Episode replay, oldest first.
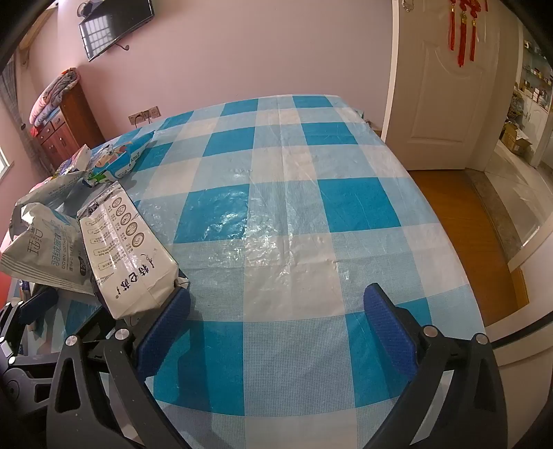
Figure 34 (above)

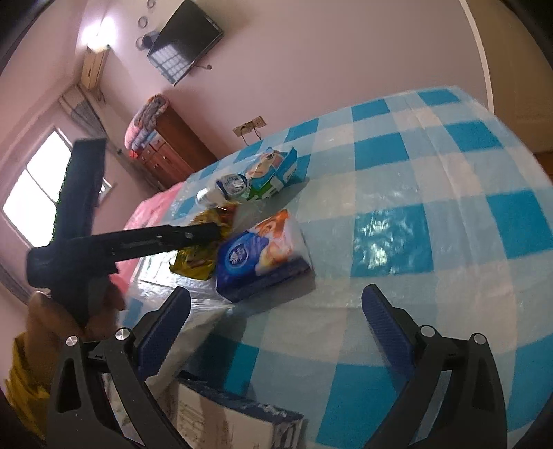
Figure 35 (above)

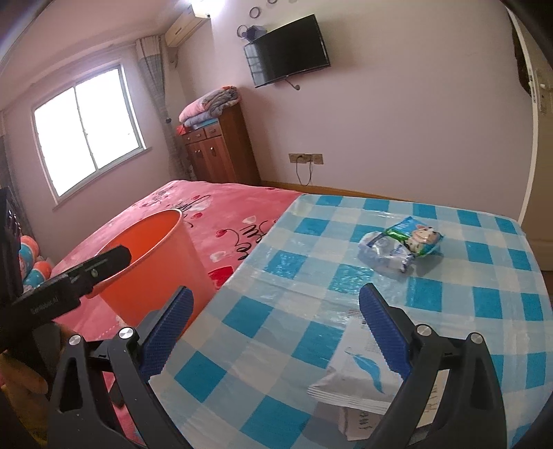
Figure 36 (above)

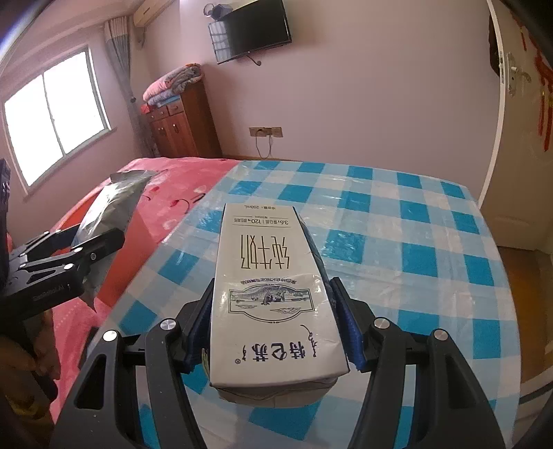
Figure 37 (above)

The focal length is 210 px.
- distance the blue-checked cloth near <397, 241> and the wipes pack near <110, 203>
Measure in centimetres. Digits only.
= 35
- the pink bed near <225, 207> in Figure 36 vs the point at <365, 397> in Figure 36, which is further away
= pink bed near <225, 207> in Figure 36
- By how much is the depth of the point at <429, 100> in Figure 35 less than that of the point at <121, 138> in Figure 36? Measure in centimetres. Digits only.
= 182
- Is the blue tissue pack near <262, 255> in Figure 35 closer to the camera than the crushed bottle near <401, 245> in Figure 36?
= Yes.
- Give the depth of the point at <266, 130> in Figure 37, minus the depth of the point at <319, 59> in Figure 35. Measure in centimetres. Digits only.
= 77
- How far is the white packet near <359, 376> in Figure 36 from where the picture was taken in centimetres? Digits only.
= 13
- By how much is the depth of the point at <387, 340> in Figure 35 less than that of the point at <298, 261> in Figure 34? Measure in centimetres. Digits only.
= 5
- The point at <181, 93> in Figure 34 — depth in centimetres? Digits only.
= 114
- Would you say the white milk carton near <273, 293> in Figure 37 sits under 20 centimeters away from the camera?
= Yes.
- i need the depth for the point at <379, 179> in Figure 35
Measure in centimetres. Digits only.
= 17
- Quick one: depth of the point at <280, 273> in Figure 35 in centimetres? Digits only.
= 15
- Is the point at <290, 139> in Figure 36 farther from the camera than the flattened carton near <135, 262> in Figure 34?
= Yes.
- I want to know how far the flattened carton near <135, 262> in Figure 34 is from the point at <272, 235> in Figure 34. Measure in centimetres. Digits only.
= 9
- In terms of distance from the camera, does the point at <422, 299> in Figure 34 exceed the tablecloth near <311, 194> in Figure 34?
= No.
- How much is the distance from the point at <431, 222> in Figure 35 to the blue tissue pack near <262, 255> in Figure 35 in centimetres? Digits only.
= 12
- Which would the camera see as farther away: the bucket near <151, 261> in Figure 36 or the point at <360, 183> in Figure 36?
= point at <360, 183> in Figure 36
